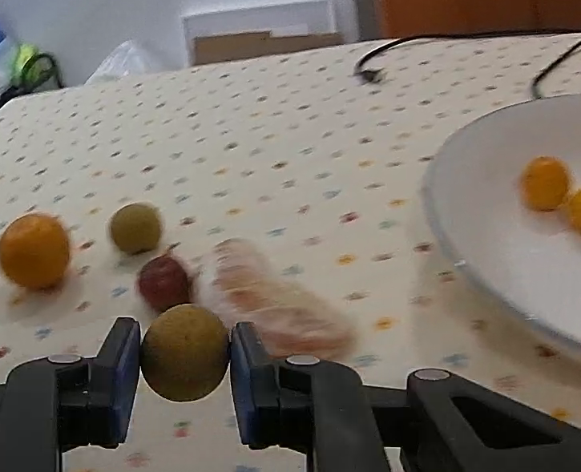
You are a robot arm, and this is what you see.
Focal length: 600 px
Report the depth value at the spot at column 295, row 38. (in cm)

166.4

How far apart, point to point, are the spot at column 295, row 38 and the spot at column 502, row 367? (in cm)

158.1

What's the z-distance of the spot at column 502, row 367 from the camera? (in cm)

20.8

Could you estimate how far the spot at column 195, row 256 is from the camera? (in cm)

29.4

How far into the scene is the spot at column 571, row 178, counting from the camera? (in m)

0.284

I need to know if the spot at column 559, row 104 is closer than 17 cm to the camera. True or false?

false

